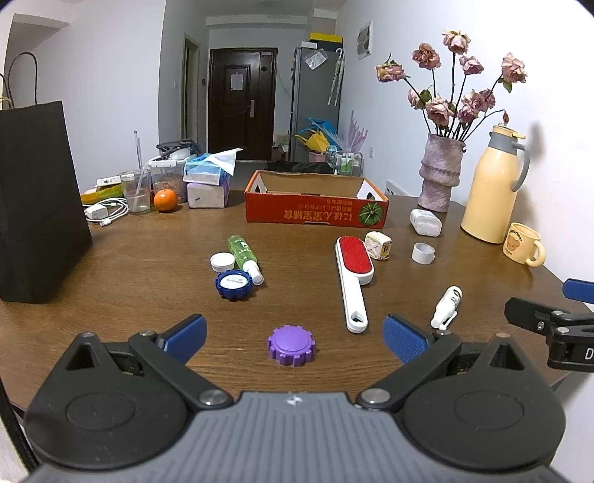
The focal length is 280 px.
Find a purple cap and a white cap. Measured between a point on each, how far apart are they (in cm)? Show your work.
Purple cap: at (291, 346), depth ≈ 29.0 cm
White cap: at (222, 261), depth ≈ 43.9 cm
Difference in the image plane ≈ 14.3 cm
Depth difference = 43.9 − 29.0 = 14.9 cm
Total distance = √(difference in the image plane² + depth difference²) = √(14.3² + 14.9²) = 20.7 cm
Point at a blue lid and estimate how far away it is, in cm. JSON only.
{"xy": [234, 284], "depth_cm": 38.2}
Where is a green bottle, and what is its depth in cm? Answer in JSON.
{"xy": [243, 253], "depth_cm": 43.9}
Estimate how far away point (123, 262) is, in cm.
44.1
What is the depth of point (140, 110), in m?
2.26
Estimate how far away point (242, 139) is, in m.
4.55
